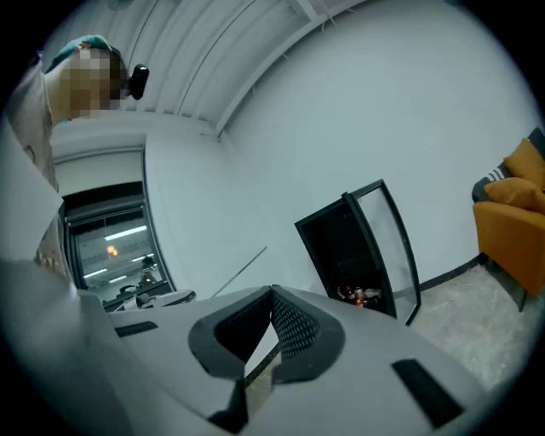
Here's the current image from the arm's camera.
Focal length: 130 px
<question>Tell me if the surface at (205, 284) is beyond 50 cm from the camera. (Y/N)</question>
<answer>Y.</answer>
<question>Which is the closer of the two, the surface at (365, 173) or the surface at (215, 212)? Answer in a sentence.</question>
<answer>Of the surface at (365, 173) and the surface at (215, 212), the shallower in depth is the surface at (365, 173).</answer>
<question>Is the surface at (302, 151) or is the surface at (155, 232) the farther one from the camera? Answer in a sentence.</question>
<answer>As for the surface at (302, 151) and the surface at (155, 232), the farther away is the surface at (302, 151).</answer>
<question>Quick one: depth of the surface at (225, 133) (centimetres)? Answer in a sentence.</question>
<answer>Measured from the camera, the surface at (225, 133) is 158.6 cm away.</answer>
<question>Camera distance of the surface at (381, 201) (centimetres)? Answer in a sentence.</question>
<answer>The surface at (381, 201) lies at roughly 83.7 cm from the camera.</answer>
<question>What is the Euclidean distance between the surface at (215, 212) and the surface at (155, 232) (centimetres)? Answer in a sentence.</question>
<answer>The surface at (215, 212) and the surface at (155, 232) sit about 52.9 cm from each other.</answer>
